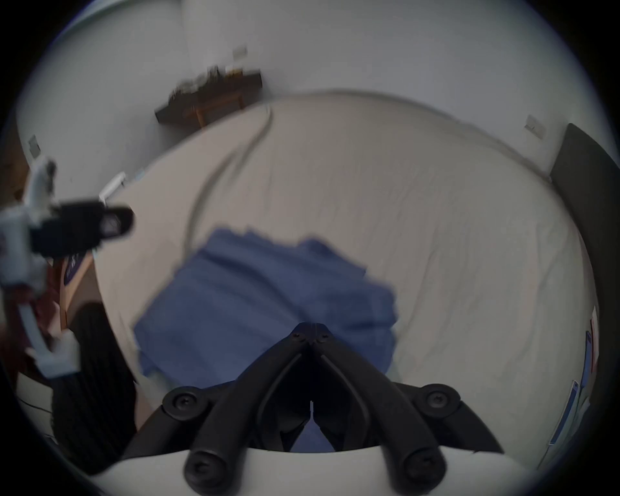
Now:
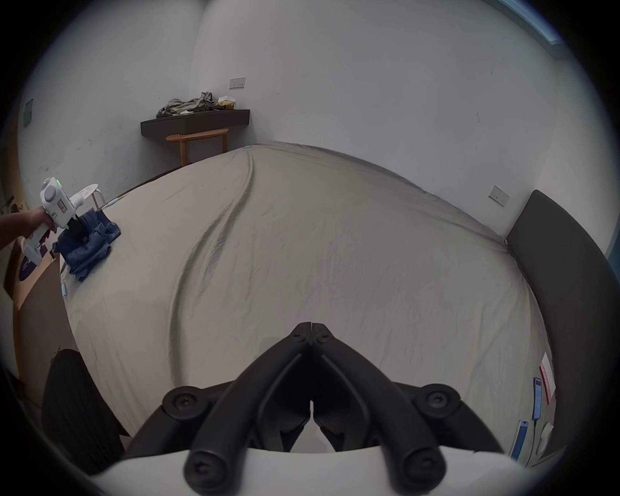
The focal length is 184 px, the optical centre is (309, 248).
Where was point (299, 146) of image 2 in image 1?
[318, 92]
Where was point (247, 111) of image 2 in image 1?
[257, 74]
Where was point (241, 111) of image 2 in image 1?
[251, 76]
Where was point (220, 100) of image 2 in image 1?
[227, 69]
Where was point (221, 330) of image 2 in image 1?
[235, 234]
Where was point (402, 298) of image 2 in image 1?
[445, 198]
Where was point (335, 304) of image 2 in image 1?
[365, 198]
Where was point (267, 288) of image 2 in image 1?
[287, 191]
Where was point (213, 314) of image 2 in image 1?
[229, 222]
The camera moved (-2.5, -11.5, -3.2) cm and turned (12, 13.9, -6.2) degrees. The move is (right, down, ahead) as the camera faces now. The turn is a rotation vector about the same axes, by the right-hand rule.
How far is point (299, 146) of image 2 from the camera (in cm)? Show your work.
Same point in image 1: (318, 92)
Lens distortion: too large to triangulate
Depth by eye ≈ 123.1 cm
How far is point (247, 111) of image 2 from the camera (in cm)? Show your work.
Same point in image 1: (257, 74)
Lens distortion: too large to triangulate
Depth by eye ≈ 119.3 cm
